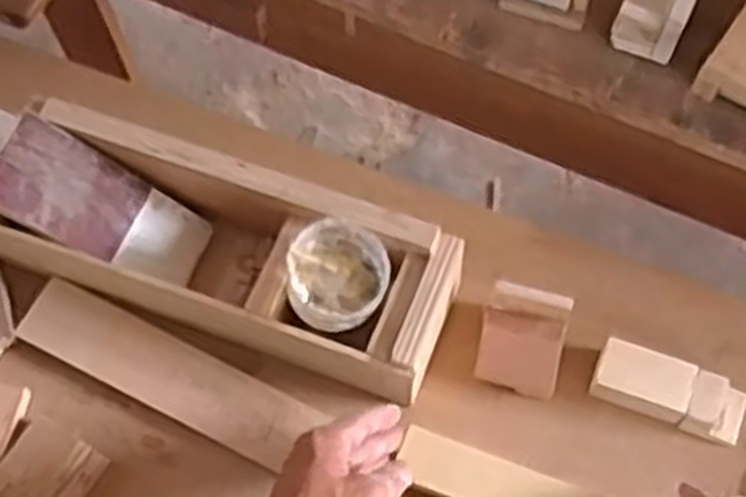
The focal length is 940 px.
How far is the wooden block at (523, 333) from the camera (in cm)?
66.5
